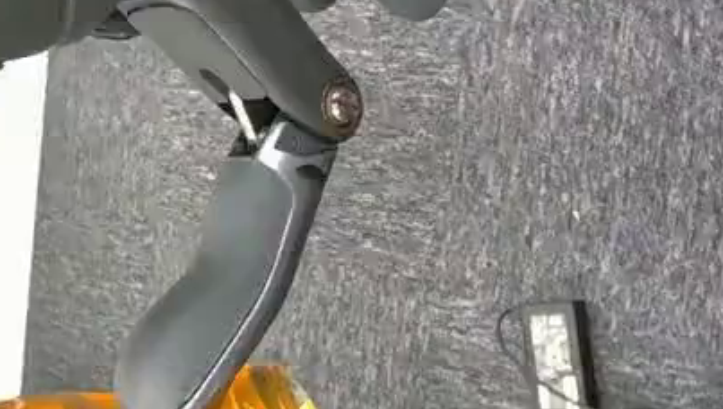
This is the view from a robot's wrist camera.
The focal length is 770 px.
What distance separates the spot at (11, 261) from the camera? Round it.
139 cm.
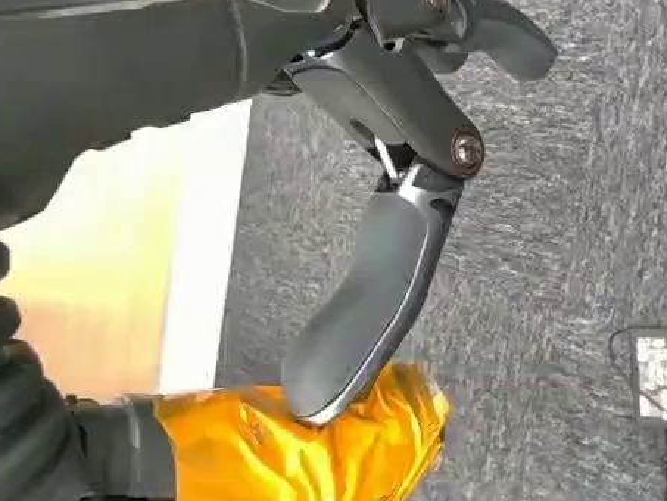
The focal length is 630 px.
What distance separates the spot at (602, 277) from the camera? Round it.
71 cm.
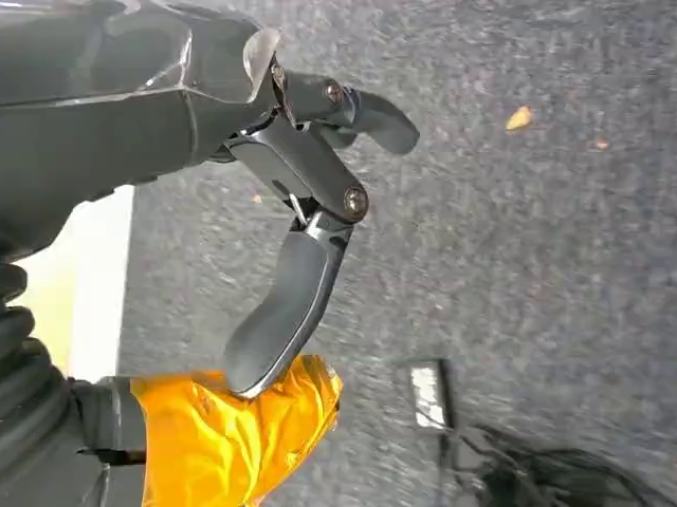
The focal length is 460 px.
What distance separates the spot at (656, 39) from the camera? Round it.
54 cm.
